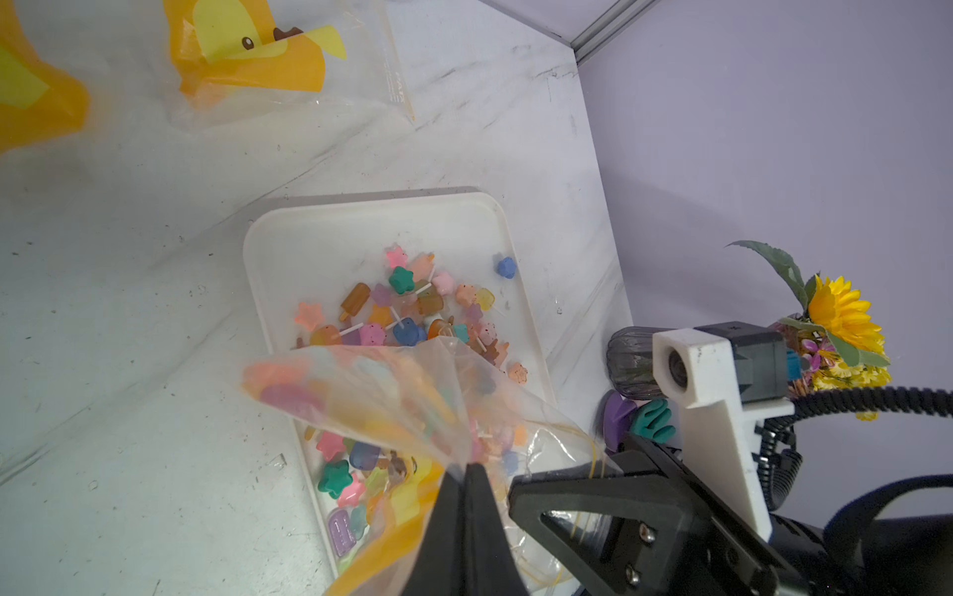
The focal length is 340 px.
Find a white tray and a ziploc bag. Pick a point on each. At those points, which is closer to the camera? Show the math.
White tray: pixel (312, 249), depth ≈ 26.7 cm
Ziploc bag: pixel (253, 54), depth ≈ 22.0 cm
Compare the depths: 22.0 < 26.7
Closer to the camera: ziploc bag
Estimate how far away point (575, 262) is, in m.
0.497
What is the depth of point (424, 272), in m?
0.325
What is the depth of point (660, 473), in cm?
17.9
